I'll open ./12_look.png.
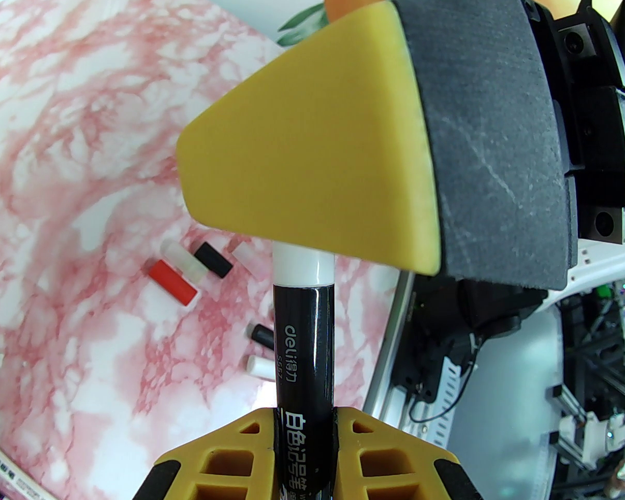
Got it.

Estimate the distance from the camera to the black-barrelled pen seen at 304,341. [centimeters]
7.9 cm
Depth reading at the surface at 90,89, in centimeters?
26.7 cm
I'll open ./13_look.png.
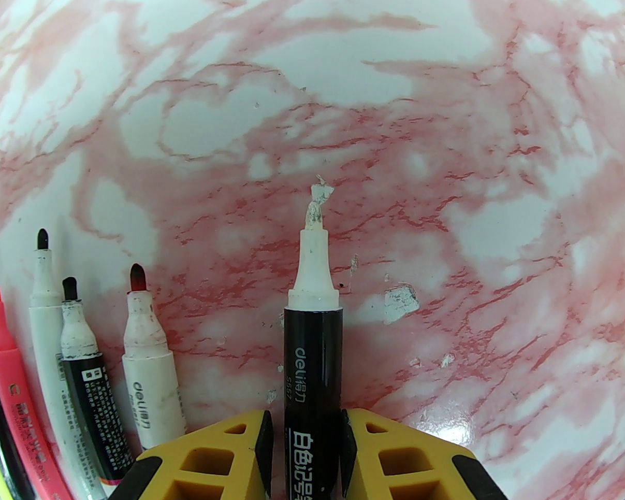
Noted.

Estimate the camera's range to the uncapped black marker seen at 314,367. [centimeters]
8.0 cm
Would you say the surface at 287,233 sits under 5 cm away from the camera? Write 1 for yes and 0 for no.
0
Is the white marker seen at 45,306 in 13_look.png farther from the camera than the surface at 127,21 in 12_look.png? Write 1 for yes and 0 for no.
0
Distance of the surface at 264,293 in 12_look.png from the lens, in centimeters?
29.7 cm
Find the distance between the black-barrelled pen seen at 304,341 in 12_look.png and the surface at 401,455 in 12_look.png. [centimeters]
3.6 cm
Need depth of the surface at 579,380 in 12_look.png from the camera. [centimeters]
218.4 cm
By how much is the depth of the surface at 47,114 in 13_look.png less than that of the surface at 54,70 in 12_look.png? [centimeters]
14.3 cm
